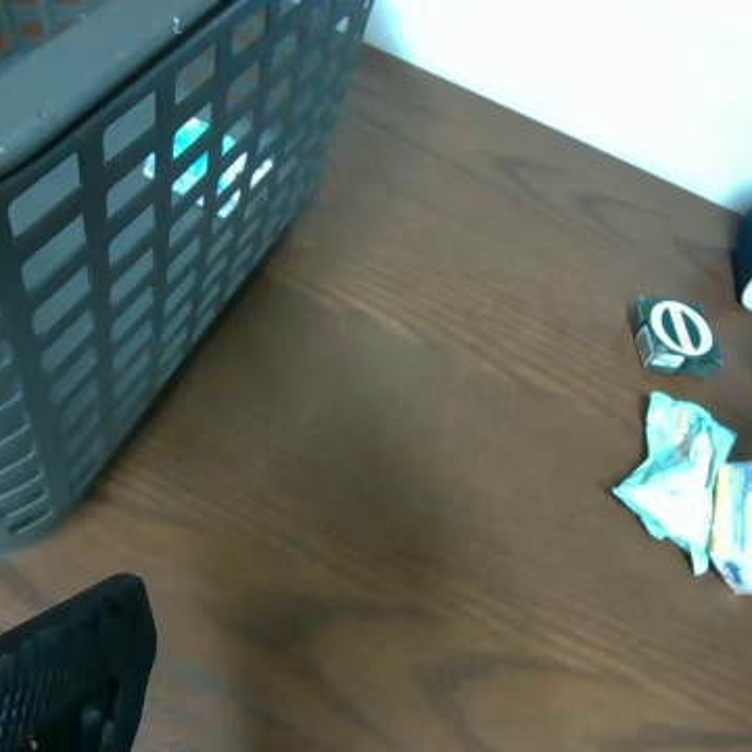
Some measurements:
For the fingers to point right at the grey basket located at (40, 222), the wrist-cam view says move up.
The gripper's remaining advance to be level with the crinkled turquoise plastic packet located at (667, 487) is 0.297 m.
Compared with the fingertips, the grey basket located at (40, 222) sits off to the side by 0.113 m to the left.
Moving straight along its axis, the tool tip reaches the level of the grey basket located at (40, 222) after 0.105 m.
With respect to the fingers, the crinkled turquoise plastic packet located at (667, 487) is located on the right.
